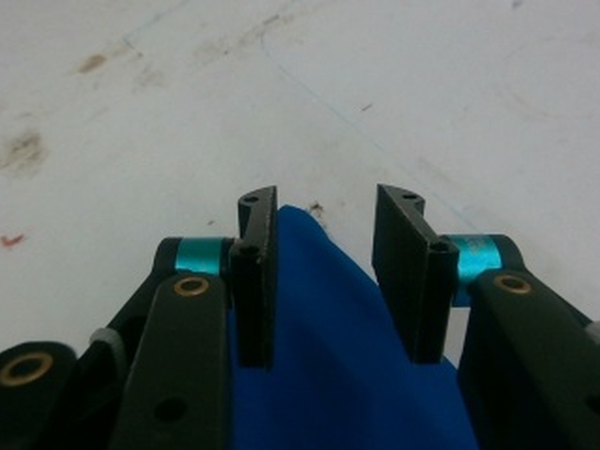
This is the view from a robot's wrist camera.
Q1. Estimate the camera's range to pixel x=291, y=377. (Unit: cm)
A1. 13.4 cm

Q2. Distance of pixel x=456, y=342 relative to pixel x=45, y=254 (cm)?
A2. 16.7 cm

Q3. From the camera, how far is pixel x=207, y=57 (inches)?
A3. 8.7 in

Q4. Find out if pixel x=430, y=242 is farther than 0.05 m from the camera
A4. yep

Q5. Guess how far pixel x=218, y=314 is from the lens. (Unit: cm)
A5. 6.6 cm

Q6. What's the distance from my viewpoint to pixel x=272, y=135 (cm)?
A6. 18.9 cm

